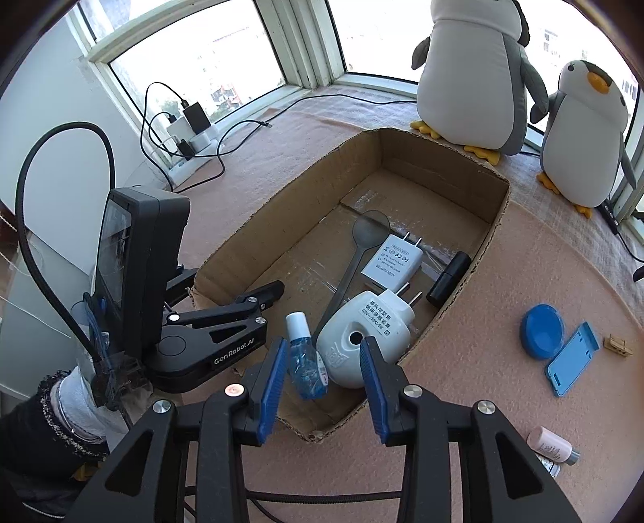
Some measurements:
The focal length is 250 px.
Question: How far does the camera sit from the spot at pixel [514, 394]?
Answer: 14.3 cm

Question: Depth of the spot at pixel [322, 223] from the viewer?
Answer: 26.4 cm

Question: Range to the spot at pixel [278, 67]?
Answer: 46.2 cm

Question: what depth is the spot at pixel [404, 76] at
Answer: 38.3 cm

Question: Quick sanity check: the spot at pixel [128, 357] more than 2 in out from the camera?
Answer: Yes

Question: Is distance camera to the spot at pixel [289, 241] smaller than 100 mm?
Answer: No

